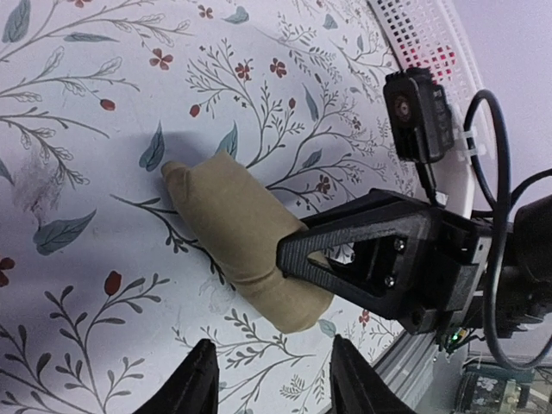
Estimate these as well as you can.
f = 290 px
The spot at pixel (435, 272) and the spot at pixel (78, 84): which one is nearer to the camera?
spot at pixel (78, 84)

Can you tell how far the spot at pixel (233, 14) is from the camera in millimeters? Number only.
180

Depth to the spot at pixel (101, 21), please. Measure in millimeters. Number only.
118

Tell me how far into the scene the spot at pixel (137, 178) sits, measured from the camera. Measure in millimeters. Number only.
131

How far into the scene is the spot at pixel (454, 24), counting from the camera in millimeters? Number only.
429

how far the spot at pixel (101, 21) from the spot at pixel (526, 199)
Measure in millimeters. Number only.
762

